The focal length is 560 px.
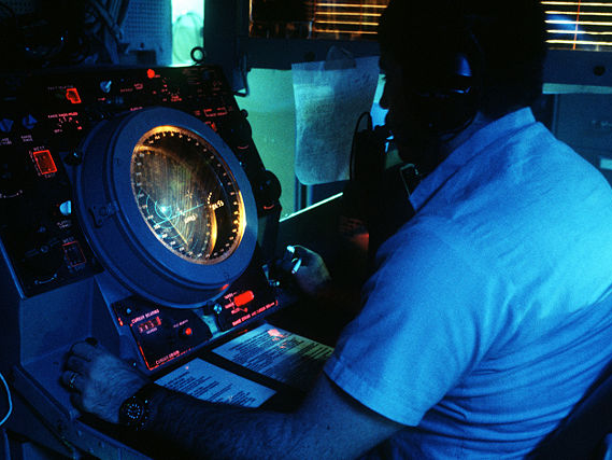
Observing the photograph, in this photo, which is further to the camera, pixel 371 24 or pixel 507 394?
pixel 371 24

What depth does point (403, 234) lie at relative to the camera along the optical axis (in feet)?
2.58

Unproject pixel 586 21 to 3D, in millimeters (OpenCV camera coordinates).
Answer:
(637, -473, 1268)

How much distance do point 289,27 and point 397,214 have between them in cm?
62

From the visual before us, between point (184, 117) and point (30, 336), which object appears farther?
point (184, 117)

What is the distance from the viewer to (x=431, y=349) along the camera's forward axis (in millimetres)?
731

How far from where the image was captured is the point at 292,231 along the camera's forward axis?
1.72 m

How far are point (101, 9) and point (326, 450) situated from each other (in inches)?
44.6

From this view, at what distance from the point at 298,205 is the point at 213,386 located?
103 cm

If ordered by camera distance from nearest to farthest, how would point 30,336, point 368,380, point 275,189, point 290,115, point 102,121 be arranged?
point 368,380 → point 30,336 → point 102,121 → point 275,189 → point 290,115

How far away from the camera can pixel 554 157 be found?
87 centimetres

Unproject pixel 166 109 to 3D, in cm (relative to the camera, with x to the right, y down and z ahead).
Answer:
(-29, -25, 116)

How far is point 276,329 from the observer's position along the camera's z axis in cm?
124

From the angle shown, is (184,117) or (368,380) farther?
(184,117)

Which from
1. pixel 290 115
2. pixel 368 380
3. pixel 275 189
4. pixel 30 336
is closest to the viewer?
pixel 368 380

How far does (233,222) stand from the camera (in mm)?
1277

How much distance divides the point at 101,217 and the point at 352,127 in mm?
873

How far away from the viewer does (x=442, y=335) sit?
2.39ft

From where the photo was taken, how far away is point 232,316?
4.02ft

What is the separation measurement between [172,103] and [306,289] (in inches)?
21.1

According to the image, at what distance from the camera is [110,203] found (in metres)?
1.02

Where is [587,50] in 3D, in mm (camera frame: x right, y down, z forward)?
(618, -394, 1225)

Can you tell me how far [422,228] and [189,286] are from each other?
51 centimetres
